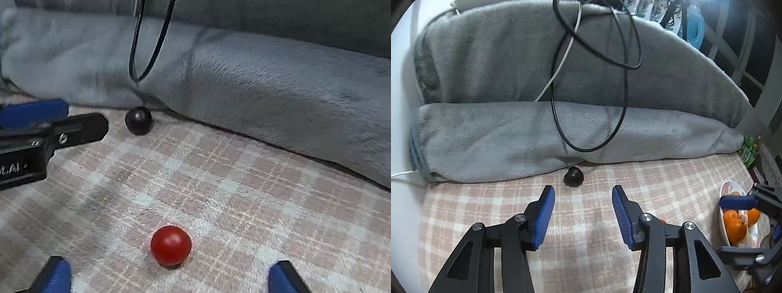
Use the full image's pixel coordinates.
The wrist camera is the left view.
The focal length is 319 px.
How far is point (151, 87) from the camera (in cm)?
26.1
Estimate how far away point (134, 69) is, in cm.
26.1
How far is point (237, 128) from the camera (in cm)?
24.5
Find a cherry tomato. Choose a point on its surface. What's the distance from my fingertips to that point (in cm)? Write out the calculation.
Where the fingertips would meet: pixel (169, 267), depth ≈ 12.9 cm
Cherry tomato: pixel (170, 245), depth ≈ 18.8 cm
Forward = object depth − fingertip depth = 18.8 − 12.9 = 5.9 cm
Right of the fingertips ≈ 0.1 cm
Down from the fingertips ≈ 0.3 cm
Total distance = √(forward² + right² + down²) = √(5.9² + 0.1² + 0.3²) = 5.9 cm
